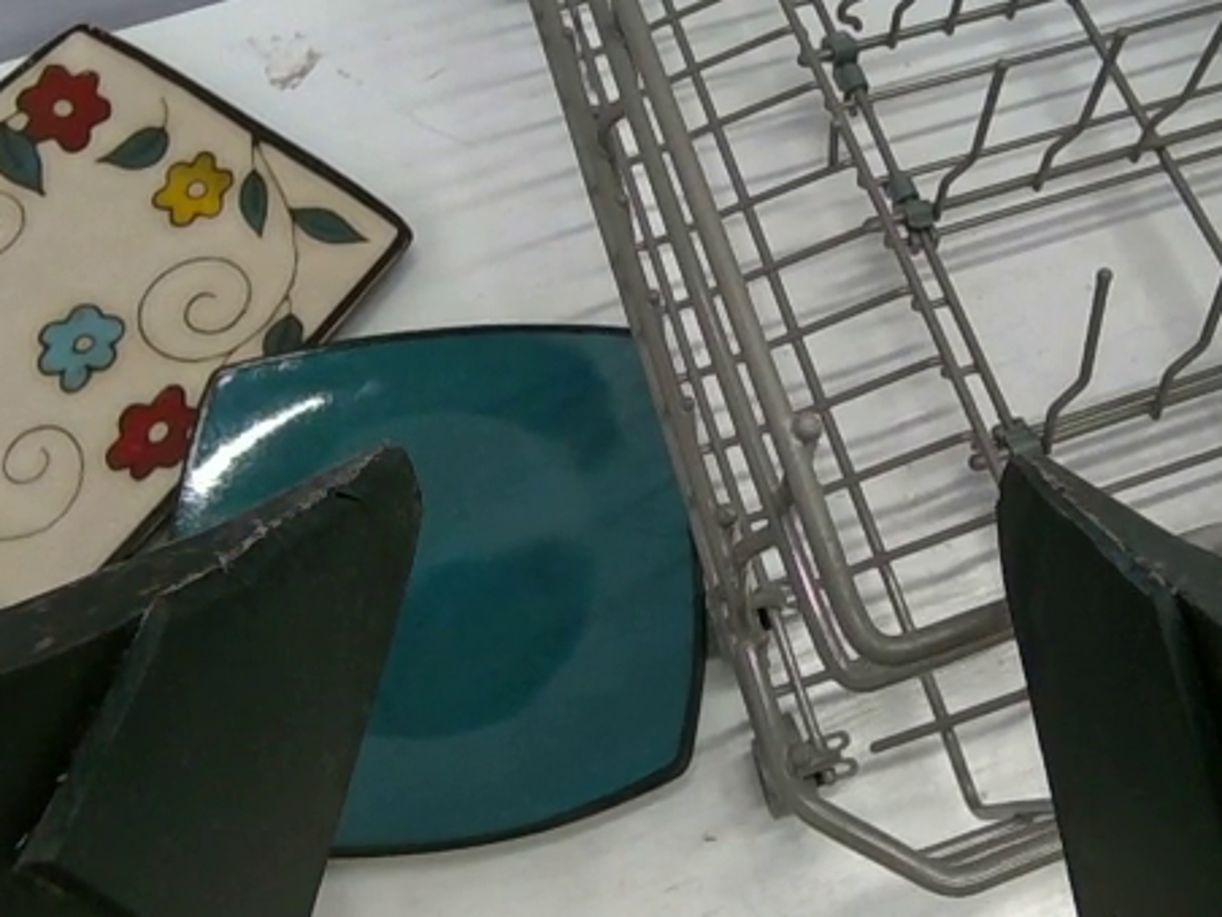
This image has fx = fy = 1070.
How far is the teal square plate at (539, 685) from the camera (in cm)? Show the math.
Real size ≈ 18.7 cm
Opposite edges: (391, 338), (500, 838)
Size in the image = sqrt((500 - 391)^2 + (838 - 338)^2) = 512 px
Depth = focal length * real size / size in the image = 1070 * 18.7 / 512 = 39.1 cm
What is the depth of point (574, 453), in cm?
39.8
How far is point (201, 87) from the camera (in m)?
0.473
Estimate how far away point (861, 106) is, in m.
0.448
